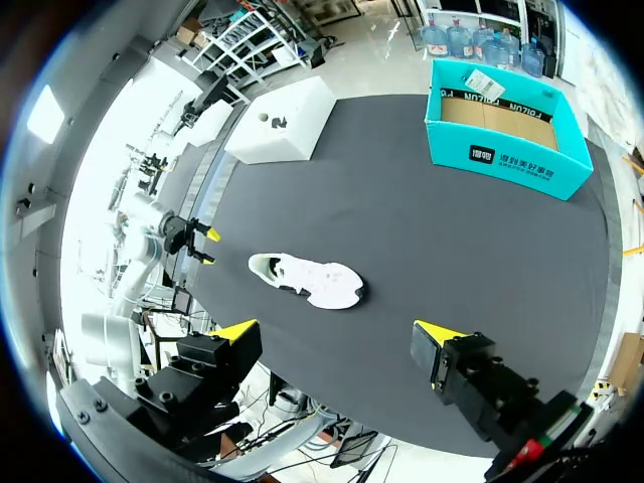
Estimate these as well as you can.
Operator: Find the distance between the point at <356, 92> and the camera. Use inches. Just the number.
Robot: 69
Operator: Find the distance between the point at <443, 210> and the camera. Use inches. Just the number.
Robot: 17
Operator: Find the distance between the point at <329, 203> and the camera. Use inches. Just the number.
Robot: 23
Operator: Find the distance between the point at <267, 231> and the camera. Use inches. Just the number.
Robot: 26
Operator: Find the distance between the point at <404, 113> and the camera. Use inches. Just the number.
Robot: 21
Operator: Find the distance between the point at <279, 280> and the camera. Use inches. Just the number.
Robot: 20
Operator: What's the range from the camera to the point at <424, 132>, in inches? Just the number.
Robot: 20
